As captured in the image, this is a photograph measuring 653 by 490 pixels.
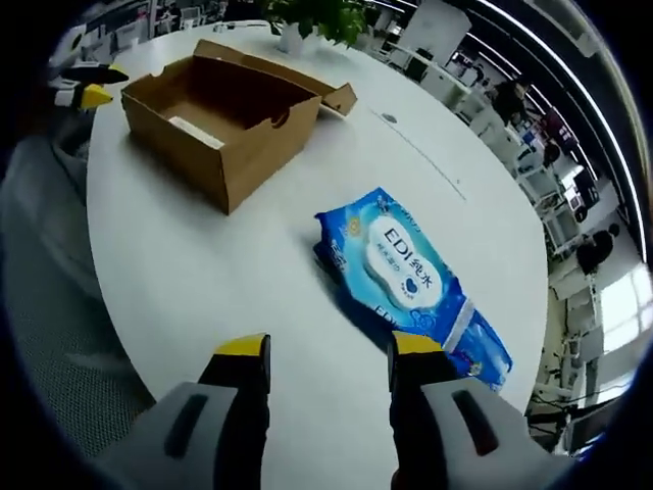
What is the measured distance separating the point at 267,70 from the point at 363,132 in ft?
0.827

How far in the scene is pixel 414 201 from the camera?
1.029 feet

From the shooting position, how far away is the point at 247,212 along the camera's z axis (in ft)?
0.729

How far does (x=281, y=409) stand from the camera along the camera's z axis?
0.477 feet

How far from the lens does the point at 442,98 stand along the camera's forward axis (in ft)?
6.967

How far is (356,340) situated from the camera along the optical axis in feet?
0.643

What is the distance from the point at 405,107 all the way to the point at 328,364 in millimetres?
642

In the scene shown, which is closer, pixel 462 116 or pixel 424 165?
pixel 424 165

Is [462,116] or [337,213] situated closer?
[337,213]

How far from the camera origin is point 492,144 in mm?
1841

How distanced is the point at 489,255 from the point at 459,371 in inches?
10.26

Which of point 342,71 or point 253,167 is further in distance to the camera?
point 342,71

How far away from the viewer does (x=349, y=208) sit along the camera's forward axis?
209 mm

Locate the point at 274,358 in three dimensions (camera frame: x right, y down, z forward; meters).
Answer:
(-0.047, 0.105, 0.167)

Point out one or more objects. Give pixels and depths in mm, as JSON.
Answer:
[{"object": "blue wipes pack", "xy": [401, 270], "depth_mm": 202}, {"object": "white round table", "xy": [204, 276], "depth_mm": 180}, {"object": "shoe box", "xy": [219, 117], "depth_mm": 276}]

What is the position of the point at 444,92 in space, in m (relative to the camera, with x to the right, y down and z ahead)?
(1.564, -1.993, 2.045)

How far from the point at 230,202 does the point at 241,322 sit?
4.51 inches

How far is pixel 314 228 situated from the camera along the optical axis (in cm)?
23.9
